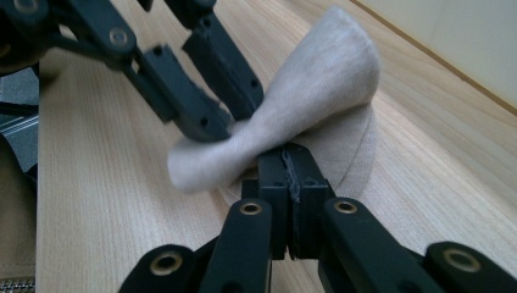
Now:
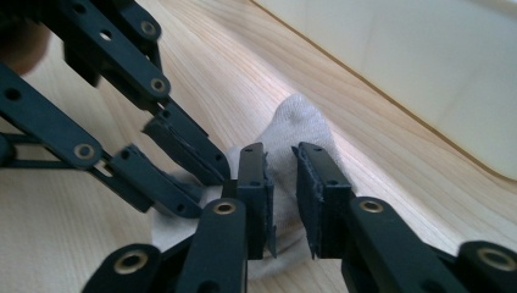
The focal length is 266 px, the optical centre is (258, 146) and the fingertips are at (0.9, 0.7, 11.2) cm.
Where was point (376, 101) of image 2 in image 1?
[444, 77]
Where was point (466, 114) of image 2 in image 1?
out of view
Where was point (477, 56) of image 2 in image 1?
out of view
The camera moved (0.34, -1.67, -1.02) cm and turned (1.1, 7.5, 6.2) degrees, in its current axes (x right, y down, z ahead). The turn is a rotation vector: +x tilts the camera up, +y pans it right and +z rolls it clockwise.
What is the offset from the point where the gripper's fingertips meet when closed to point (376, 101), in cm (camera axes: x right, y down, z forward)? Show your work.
Same point in image 1: (444, 77)
Lens distortion: small
Corrected for the turn = (444, 77) rotated by (-1.1, -7.5, -6.2) degrees = (388, 71)
Parallax in y = 71 - 101 = -30 px
Pixels from centre = 71 - 146 = -75 px
Depth = (focal length · move down - pixels from centre · move ahead) / parallax = (266 · (-1.67) - (-75) · (-1.02)) / (-30) = (-444.22 - 76.5) / (-30) = -520.72 / (-30) = 17.4 cm
Right of the camera = (x - centre x) · depth / focal length = (376 - 258) · 17.4 / 266 = 7.7 cm
Down from the camera = (y - centre y) · depth / focal length = (101 - 146) · 17.4 / 266 = -2.9 cm
Offset = (right, down, depth) - fingertips = (7.7, -2.9, 17.4) - (0.9, 0.7, 11.2) = (6.8, -3.6, 6.2) cm
Between the fingers? no
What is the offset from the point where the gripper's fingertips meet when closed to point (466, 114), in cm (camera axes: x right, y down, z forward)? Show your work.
Same point in image 1: out of view, so can't triangulate
Depth by eye ≈ 12.9 cm
Right of the camera = (x - centre x) · depth / focal length = (466 - 258) · 12.9 / 266 = 10.1 cm
Down from the camera = (y - centre y) · depth / focal length = (114 - 146) · 12.9 / 266 = -1.6 cm
Offset = (right, down, depth) - fingertips = (10.1, -1.6, 12.9) - (0.9, 0.7, 11.2) = (9.2, -2.3, 1.7) cm
Between the fingers? no
